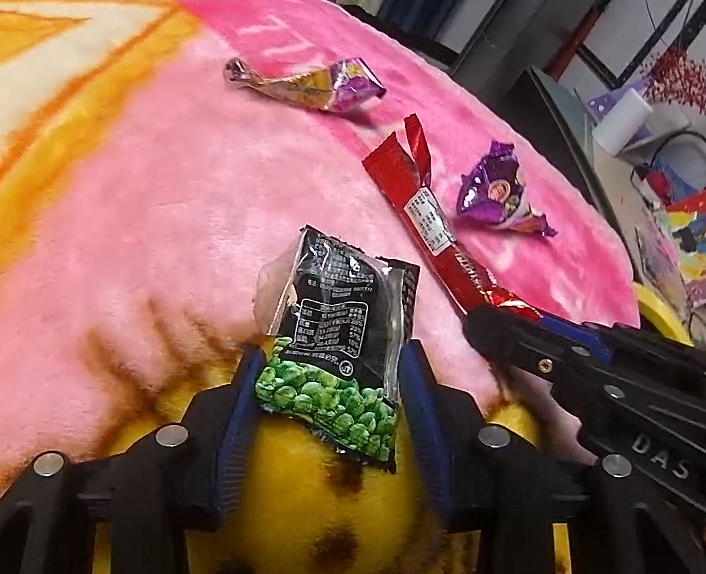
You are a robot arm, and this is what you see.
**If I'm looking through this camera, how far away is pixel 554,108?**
Pixel 554,108 sits about 101.1cm away.

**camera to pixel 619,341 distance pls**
About 15.3cm.

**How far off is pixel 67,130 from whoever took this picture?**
Around 13.2cm.

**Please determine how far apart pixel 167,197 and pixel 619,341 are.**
roughly 19.0cm

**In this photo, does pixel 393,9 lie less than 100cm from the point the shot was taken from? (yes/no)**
no

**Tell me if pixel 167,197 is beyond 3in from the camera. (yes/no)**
yes

